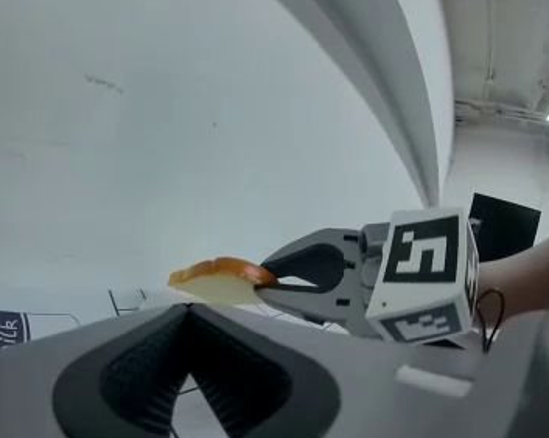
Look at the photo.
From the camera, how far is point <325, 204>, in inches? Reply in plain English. From where the picture was taken, point <325, 204> is about 28.6in away.
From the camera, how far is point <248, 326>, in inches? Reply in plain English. From where the picture was taken, point <248, 326> is about 3.6in away.
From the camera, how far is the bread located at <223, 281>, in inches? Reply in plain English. From where the picture was taken, the bread located at <223, 281> is about 10.1in away.
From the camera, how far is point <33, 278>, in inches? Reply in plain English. From where the picture was taken, point <33, 278> is about 7.7in away.
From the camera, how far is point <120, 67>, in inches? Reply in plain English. From where the picture was taken, point <120, 67> is about 8.1in away.
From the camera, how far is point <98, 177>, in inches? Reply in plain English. From where the picture was taken, point <98, 177> is about 9.1in away.
